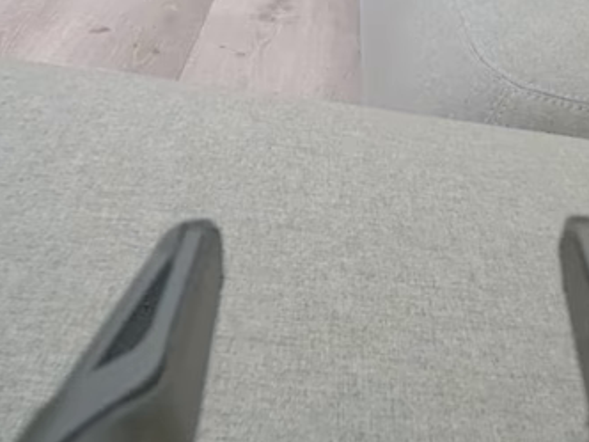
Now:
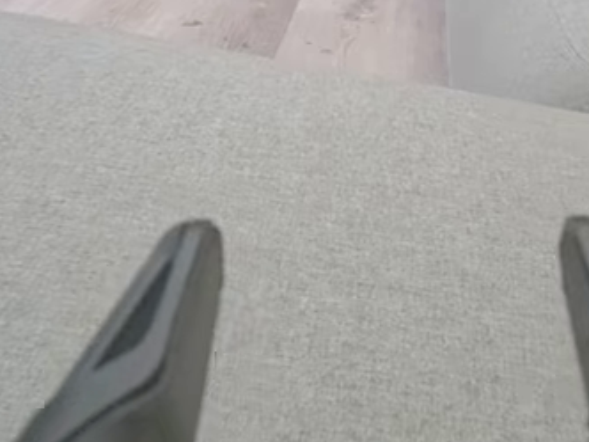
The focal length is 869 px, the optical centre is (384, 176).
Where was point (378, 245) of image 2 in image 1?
[245, 289]
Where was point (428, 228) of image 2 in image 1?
[301, 265]
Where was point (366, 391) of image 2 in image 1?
out of view
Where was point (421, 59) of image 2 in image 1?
[338, 59]
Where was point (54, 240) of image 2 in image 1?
out of view
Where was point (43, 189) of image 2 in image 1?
out of view
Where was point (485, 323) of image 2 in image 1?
[355, 372]
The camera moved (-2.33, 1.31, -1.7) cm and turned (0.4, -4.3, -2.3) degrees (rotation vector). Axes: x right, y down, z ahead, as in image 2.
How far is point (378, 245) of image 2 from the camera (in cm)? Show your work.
Match in image 1: (245, 289)
Lens distortion: small
With the camera's turn undone = (245, 289) rotated by (-0.4, 4.3, 2.3) degrees = (307, 290)
Parallax in x = 307 - 378 = -71 px
Pixels from centre = 307 - 384 = -77 px
Depth = (focal length × move right - pixels from centre × move ahead) / parallax = (869 × (-2.33) - (-77) × (-1.7)) / (-71) = (-2024.77 - 130.9) / (-71) = -2155.67 / (-71) = 30.4 cm
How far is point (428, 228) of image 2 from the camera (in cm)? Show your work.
Match in image 1: (301, 265)
Lens distortion: small
With the camera's turn undone = (301, 265) rotated by (-0.4, 4.3, 2.3) degrees = (363, 269)
Parallax in x = 363 - 428 = -65 px
Pixels from centre = 363 - 384 = -21 px
Depth = (focal length × move right - pixels from centre × move ahead) / parallax = (869 × (-2.33) - (-21) × (-1.7)) / (-65) = (-2024.77 - 35.7) / (-65) = -2060.47 / (-65) = 31.7 cm
